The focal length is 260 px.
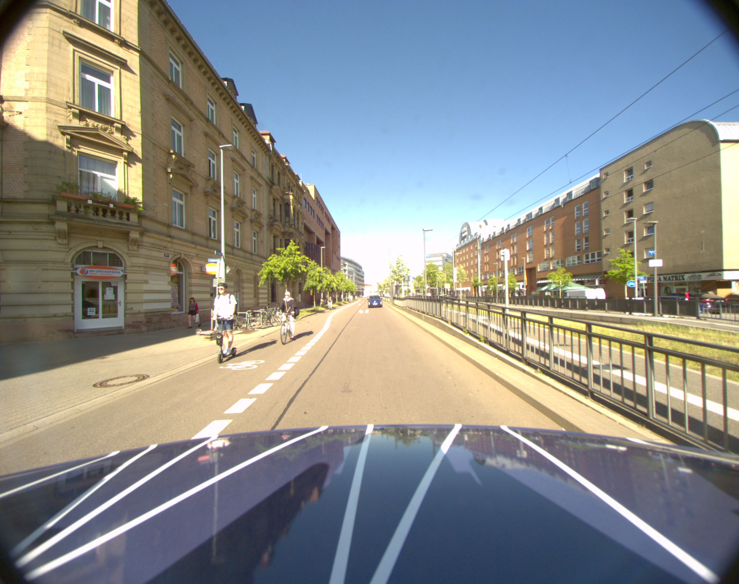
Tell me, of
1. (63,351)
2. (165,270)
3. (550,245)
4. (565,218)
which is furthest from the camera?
(550,245)

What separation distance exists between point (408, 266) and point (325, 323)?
614 inches

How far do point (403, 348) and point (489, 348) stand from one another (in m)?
2.67

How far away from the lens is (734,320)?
11.2m

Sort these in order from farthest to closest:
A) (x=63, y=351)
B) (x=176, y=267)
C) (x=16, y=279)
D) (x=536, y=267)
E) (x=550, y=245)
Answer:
(x=536, y=267) → (x=550, y=245) → (x=176, y=267) → (x=16, y=279) → (x=63, y=351)

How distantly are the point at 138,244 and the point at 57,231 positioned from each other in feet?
7.75

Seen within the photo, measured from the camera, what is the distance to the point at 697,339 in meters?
8.68

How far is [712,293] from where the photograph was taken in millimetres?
26674

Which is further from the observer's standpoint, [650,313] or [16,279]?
[650,313]

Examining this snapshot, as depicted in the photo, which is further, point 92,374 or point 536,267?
point 536,267

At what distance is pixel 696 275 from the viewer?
27113mm

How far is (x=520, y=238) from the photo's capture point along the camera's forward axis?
199 ft

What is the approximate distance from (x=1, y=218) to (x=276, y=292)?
18.7 m

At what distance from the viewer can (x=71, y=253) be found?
397 inches

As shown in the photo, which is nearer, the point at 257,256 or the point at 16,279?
the point at 16,279

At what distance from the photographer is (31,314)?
31.5ft

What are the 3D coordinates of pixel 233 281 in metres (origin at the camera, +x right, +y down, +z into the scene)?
(-10.06, -0.96, 19.06)

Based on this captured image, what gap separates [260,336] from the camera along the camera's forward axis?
11652 mm

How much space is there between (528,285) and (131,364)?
2644 inches

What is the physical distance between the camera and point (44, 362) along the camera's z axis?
7.30 m

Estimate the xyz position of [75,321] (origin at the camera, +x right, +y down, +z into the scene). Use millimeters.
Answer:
(-11838, 1060, 10399)

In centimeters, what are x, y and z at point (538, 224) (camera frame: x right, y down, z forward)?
(3471, -1455, 5388)

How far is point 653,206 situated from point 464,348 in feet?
135
